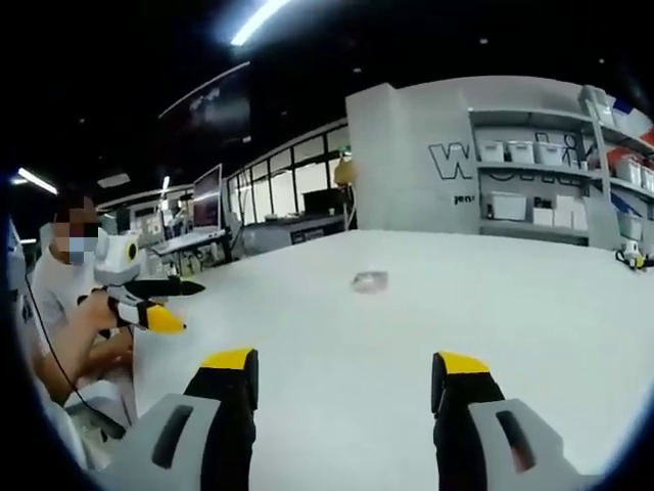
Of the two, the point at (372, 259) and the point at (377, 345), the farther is the point at (372, 259).
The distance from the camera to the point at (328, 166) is 3.973 m.
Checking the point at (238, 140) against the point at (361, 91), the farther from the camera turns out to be the point at (361, 91).
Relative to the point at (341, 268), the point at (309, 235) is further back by 2.023 m.
